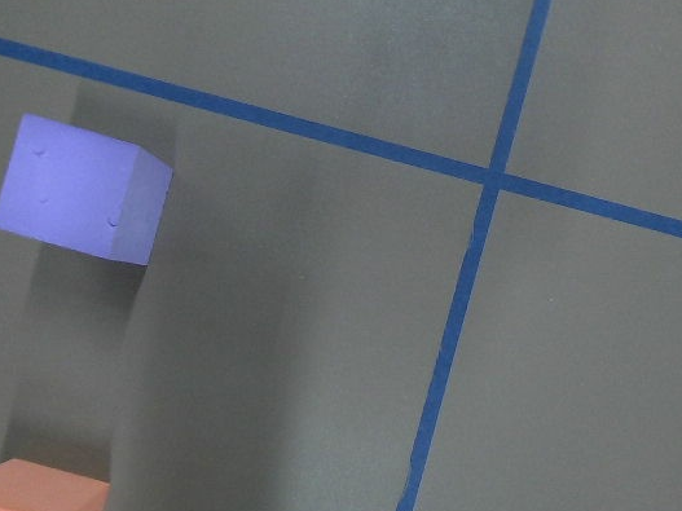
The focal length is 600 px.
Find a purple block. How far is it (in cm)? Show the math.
Location: (83, 192)
Opposite edges: (68, 247), (100, 135)
Size in pixels = √((100 - 68)² + (247 - 135)²) = 116 px
Physical size ≈ 5.9 cm
Distance from the camera = focal length × physical size / size in pixels = 600 × 5.9 / 116 = 30.5 cm
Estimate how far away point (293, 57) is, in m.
0.363
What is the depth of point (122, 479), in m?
0.366
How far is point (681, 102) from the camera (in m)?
0.368
